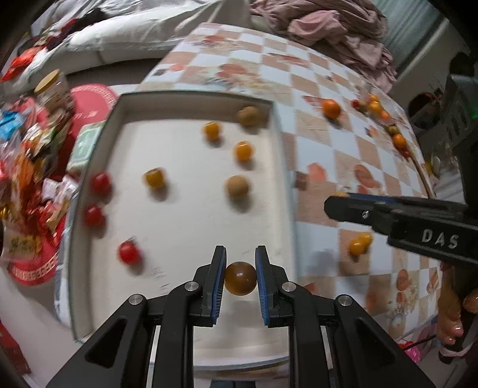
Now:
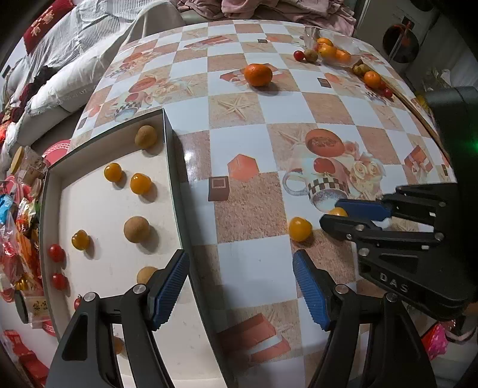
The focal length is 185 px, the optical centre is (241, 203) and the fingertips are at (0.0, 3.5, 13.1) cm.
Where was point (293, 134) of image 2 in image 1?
[347, 162]
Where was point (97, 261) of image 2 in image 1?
[168, 206]
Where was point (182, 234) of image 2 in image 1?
[289, 206]
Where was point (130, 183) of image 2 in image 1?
[235, 147]
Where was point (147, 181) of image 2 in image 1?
[252, 152]
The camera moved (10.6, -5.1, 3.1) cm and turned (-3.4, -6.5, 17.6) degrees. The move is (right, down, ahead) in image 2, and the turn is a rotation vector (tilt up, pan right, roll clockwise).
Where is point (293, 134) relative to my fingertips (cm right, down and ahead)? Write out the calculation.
Match in image 1: (347, 162)
Lens distortion: too large to triangulate
Depth by eye ~ 19.6 cm
Right of the camera ~ 6.0 cm
Down from the camera ~ -8.0 cm
Offset = (right, down, depth) - fingertips = (6.0, -8.0, 19.6) - (0.0, 3.5, 13.1) = (6.0, -11.5, 6.5) cm
Would the fingertips close on that exact spot? no
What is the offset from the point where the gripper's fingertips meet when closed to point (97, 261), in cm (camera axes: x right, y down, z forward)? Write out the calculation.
Match in image 1: (168, 206)
Lens distortion: too large to triangulate
Depth by eye ~ 14.7 cm
Right of the camera ~ -15.4 cm
Down from the camera ~ 6.2 cm
Offset = (right, down, depth) - fingertips = (-15.4, 6.2, 14.7) - (0.0, 3.5, 13.1) = (-15.4, 2.7, 1.6) cm
Would the fingertips close on that exact spot? no
